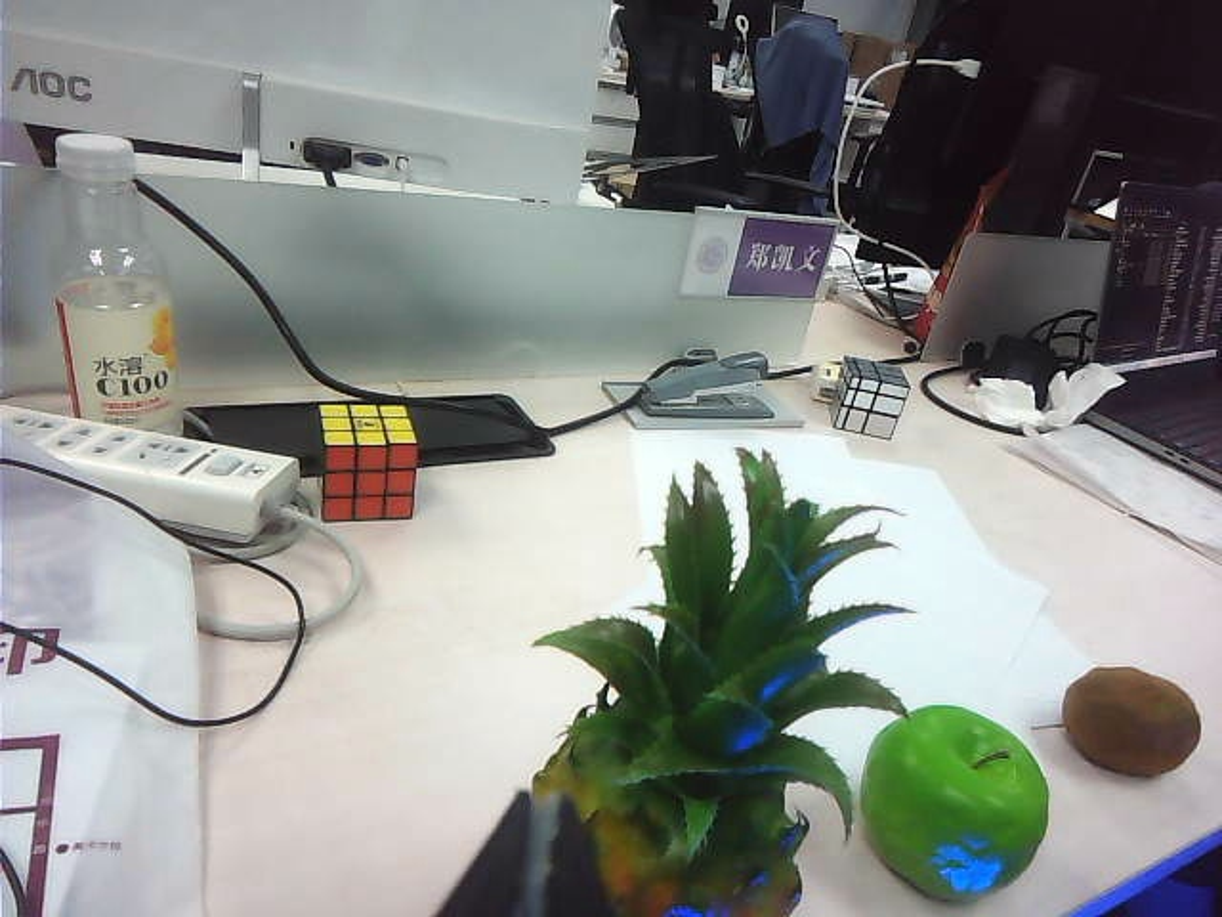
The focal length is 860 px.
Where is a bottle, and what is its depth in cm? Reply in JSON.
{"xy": [111, 295], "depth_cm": 53.3}
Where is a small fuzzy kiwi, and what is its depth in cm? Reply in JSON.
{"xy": [1131, 721], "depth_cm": 47.2}
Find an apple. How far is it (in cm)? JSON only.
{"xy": [951, 788], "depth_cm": 36.9}
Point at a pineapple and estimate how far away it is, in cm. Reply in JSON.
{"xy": [676, 765], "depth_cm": 24.7}
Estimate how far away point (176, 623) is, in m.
0.423
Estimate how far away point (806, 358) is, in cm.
102.8
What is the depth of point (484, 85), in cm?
81.5
